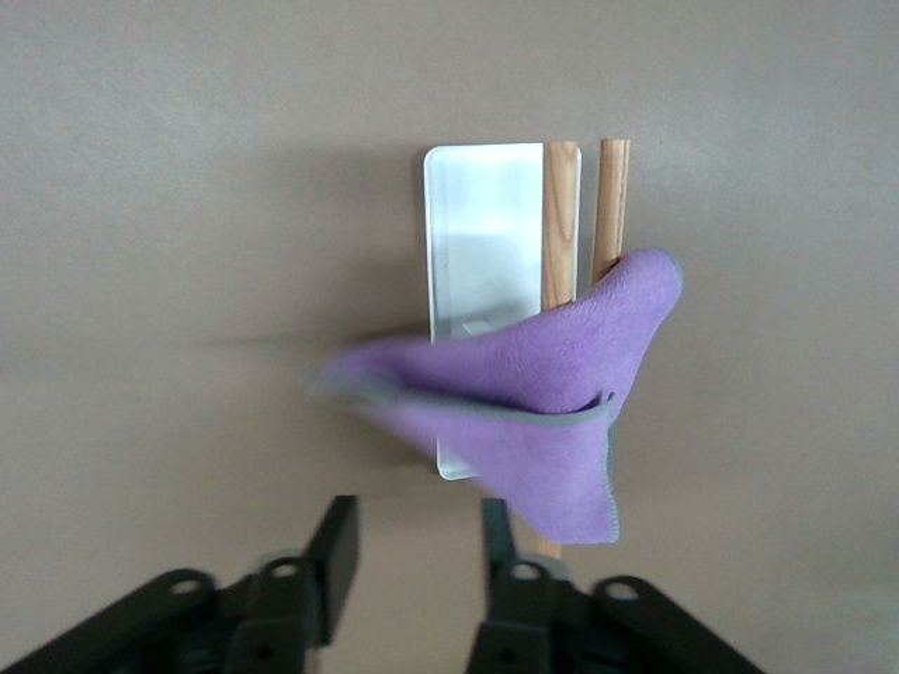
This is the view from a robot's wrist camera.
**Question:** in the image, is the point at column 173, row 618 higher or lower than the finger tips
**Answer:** lower

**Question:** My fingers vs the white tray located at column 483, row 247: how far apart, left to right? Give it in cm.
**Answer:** right: 3.0

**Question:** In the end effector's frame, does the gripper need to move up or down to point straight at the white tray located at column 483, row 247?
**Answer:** up

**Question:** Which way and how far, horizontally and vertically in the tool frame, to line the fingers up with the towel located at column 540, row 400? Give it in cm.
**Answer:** right: 5.1, then up: 2.6

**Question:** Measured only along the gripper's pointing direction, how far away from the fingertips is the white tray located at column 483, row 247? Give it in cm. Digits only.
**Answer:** 21.5

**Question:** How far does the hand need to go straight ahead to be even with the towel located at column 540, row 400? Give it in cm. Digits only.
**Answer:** 9.9

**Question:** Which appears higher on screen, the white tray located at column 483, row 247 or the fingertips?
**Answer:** the white tray located at column 483, row 247

